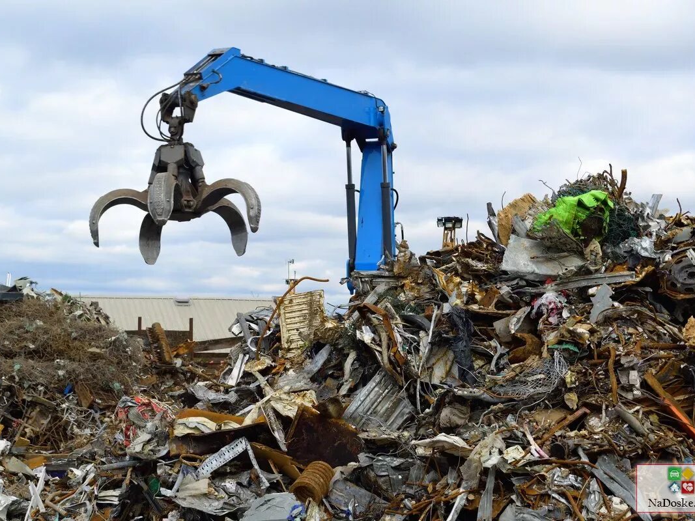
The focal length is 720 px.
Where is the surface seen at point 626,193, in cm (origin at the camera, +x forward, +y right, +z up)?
(932, 361, 87)

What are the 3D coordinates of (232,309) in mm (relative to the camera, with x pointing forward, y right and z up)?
(22451, -3584, -1538)

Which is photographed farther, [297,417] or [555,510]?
[297,417]

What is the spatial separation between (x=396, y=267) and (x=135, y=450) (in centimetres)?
389

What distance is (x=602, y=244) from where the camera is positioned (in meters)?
8.40

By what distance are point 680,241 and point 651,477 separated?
364 centimetres

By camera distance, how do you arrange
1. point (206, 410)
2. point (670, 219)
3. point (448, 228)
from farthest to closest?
point (448, 228) → point (670, 219) → point (206, 410)

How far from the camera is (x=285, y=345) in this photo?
908 centimetres

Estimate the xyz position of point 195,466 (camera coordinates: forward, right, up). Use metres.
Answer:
(6.74, -1.43, -1.94)

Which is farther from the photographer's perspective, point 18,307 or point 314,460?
point 18,307

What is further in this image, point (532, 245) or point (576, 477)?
point (532, 245)

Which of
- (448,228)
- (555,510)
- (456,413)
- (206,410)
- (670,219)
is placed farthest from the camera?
(448,228)

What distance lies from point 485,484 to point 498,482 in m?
0.11

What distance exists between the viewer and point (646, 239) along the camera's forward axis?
8.13 m

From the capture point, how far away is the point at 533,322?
7.64 m

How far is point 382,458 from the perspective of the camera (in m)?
6.49

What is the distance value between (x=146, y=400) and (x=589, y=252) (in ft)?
19.0

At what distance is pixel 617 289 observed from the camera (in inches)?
308

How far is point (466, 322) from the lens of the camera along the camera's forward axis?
7.50 metres

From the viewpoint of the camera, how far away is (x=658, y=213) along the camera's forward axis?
9.59 metres

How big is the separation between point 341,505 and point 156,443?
218 centimetres

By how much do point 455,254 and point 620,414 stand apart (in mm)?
3738

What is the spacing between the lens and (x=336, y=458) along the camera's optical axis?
22.6 feet
